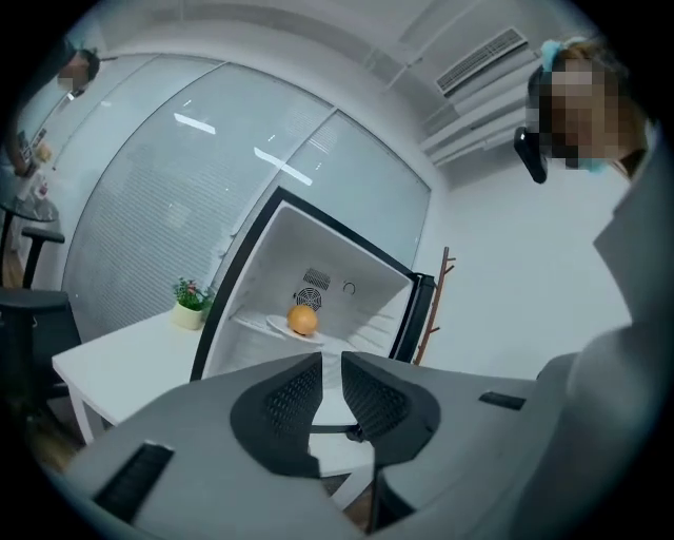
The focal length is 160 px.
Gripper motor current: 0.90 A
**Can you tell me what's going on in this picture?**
A gripper points toward an open box-like compartment with a round fruit inside, in a bright room with frosted glass panels and a couple of people around.

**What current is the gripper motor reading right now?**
The gripper motor current reads 0.90 A.

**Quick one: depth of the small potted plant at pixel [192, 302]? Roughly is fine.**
The camera is 464 mm from the small potted plant at pixel [192, 302].

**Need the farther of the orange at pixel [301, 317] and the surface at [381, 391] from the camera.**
The orange at pixel [301, 317] is the more distant one.

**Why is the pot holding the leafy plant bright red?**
The pot isn't red; it's a pale cream or yellowish colour.

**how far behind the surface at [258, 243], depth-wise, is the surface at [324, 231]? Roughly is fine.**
It's 61 mm deeper.

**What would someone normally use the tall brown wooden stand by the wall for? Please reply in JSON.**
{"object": "wooden coat stand", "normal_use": "hanging coats, hats and bags"}

